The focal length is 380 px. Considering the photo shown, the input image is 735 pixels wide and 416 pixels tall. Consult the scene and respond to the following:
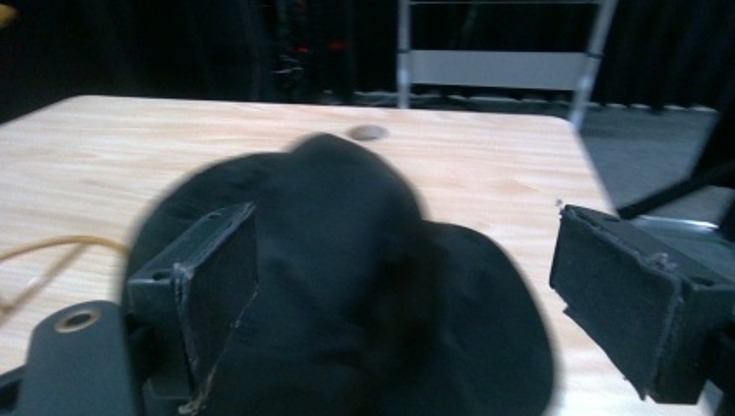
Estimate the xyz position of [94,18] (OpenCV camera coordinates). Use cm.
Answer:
(-93.9, -65.3, 128.9)

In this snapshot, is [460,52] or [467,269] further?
[460,52]

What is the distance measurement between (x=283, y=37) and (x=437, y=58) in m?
0.705

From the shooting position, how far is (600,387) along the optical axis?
0.664ft

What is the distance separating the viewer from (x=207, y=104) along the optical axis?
594 millimetres

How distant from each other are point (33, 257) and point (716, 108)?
2.601 metres

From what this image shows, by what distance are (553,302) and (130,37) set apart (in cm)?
166.5

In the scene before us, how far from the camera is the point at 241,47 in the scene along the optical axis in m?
1.502

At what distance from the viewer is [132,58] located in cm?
140.6

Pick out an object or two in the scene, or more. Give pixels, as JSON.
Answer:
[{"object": "hat", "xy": [347, 278]}]

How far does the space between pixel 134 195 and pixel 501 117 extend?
0.447m

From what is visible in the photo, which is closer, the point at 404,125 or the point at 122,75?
the point at 404,125

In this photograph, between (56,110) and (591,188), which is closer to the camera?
(591,188)

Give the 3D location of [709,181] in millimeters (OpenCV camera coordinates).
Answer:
(990, -76, 1080)

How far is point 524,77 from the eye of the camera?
1.578 m

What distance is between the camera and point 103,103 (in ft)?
2.043

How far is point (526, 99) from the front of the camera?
2.051 m

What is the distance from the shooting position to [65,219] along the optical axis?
356 millimetres
